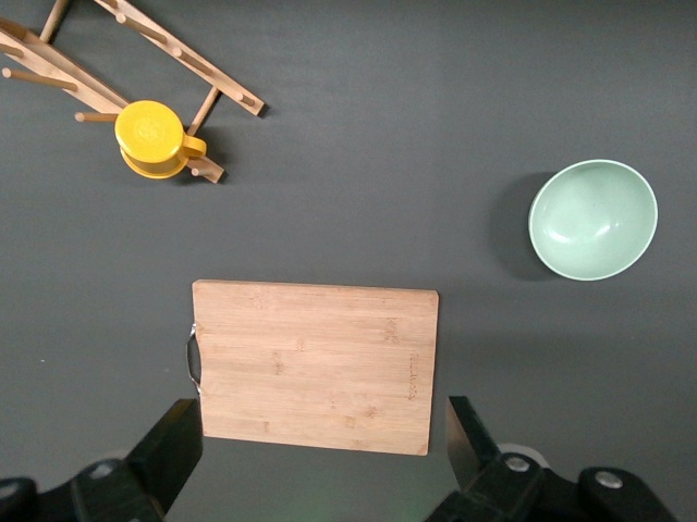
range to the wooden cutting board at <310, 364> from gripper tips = 424 millimeters.
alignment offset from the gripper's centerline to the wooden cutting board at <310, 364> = Left 46 millimeters and down 110 millimeters.
